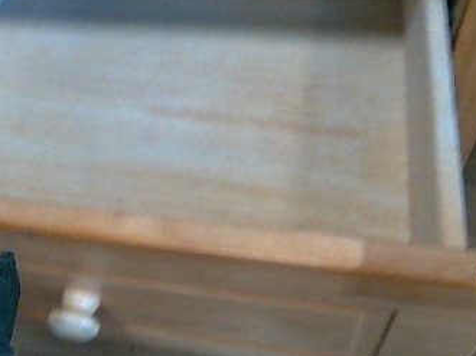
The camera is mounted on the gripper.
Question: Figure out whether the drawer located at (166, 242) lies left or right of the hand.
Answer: left

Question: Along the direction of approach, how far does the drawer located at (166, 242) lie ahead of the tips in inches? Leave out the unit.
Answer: 4

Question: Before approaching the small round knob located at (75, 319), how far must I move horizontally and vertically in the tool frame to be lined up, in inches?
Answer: left: 3 and down: 6

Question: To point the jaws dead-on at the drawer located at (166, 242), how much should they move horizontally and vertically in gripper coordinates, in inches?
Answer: left: 1 and down: 3

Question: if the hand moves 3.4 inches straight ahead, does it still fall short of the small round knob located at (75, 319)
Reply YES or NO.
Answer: YES

